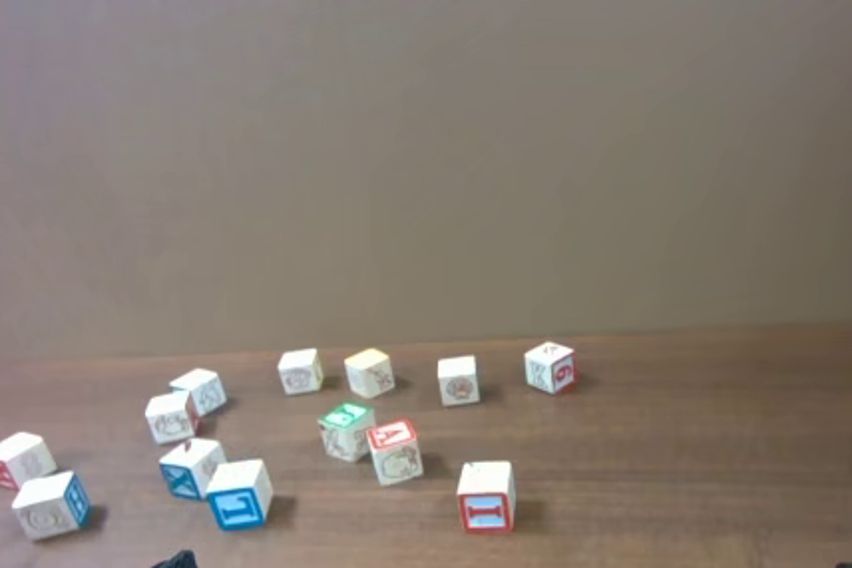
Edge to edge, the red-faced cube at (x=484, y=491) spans 3.3 centimetres.
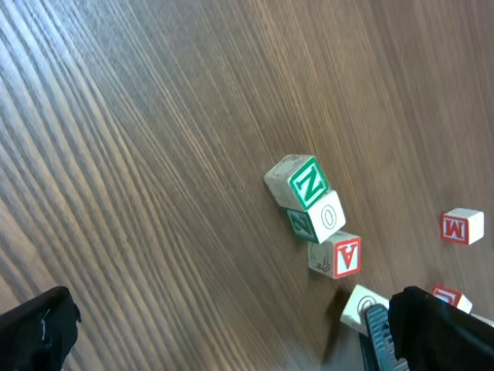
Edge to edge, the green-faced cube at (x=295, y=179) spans 4.1 centimetres.
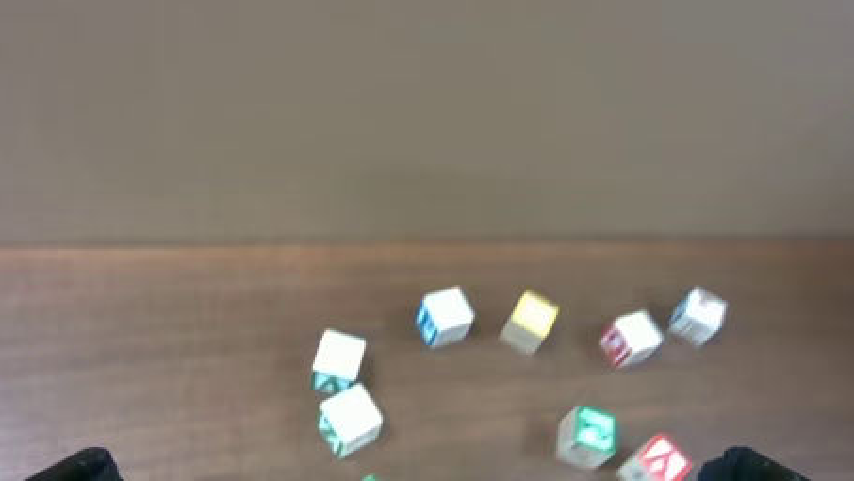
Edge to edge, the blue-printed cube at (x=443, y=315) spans 4.2 centimetres.
